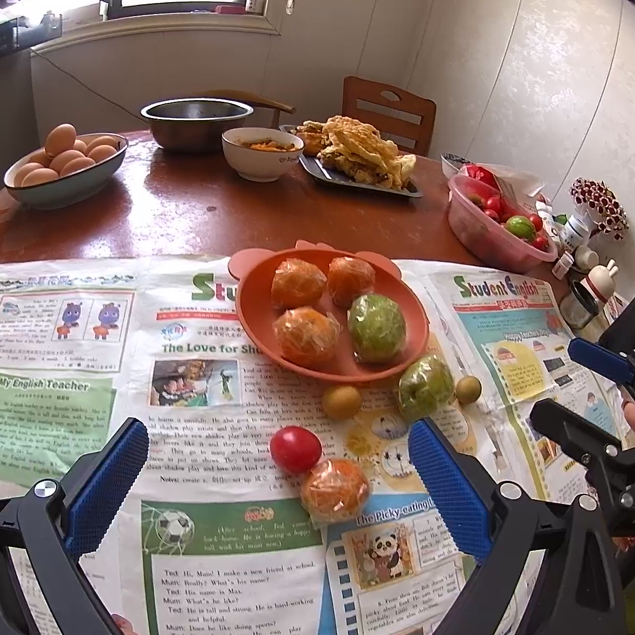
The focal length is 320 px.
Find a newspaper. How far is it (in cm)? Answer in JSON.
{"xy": [30, 361], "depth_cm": 19.7}
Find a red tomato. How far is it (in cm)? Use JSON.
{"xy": [296, 448], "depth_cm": 17.3}
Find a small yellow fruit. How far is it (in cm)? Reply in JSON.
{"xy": [342, 401], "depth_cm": 19.9}
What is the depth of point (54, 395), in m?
0.186
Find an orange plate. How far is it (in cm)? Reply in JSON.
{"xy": [251, 266], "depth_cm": 25.8}
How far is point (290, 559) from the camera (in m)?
0.152
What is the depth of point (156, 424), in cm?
19.0
